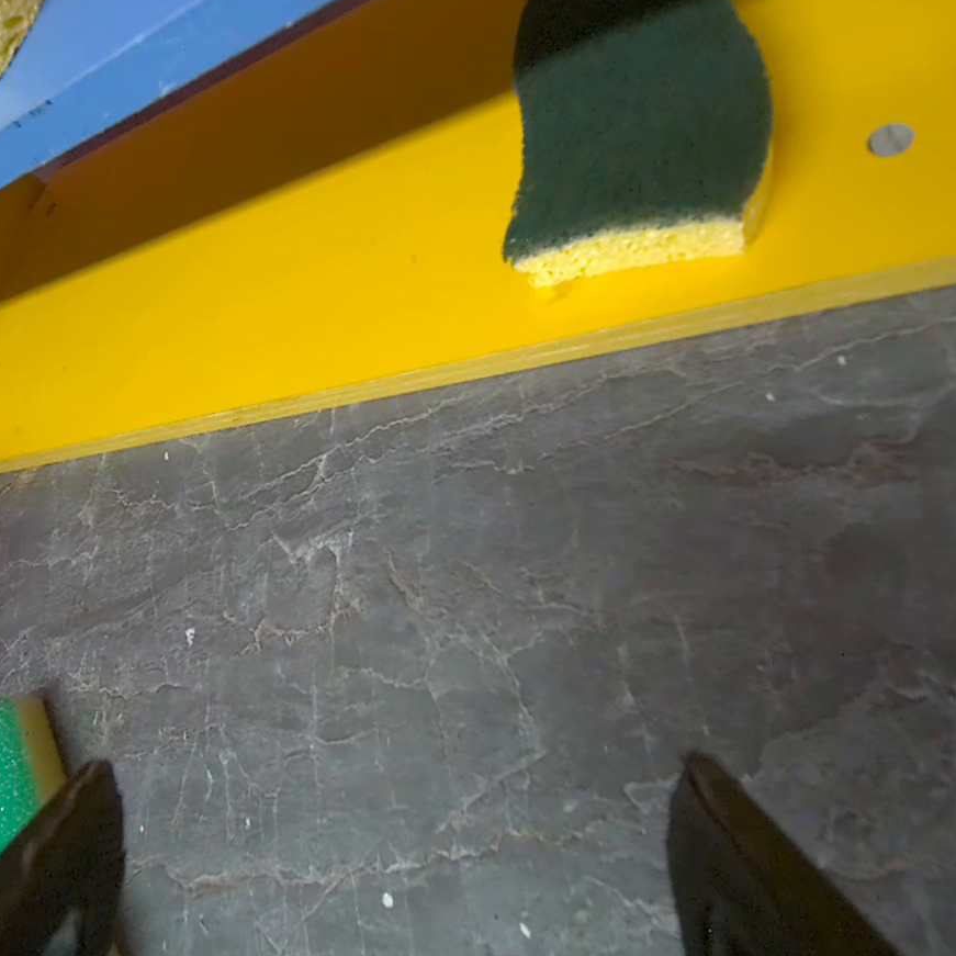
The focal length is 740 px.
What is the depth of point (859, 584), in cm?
16.5
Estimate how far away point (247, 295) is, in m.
0.314
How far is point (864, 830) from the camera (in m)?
0.148
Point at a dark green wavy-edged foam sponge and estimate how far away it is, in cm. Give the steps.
Pixel: (641, 77)
Opposite edges: (522, 111), (766, 70)
Apparent size = √((766 − 522)² + (111 − 70)²) = 247 px
Real size ≈ 6.7 cm
Distance = focal length × real size / apparent size = 740 × 6.7 / 247 = 20.1 cm
